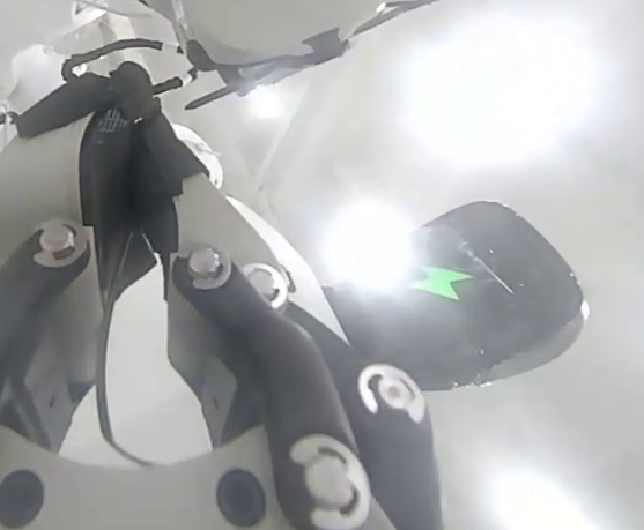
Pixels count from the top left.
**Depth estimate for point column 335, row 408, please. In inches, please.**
The depth is 3.1 in.

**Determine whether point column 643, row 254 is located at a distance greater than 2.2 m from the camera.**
Yes

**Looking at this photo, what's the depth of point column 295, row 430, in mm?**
Close to 74 mm.

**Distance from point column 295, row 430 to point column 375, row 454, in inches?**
Just about 0.5 in.

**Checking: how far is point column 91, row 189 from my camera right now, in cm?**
It's roughly 9.9 cm from the lens.

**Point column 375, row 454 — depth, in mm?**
It's 81 mm away.

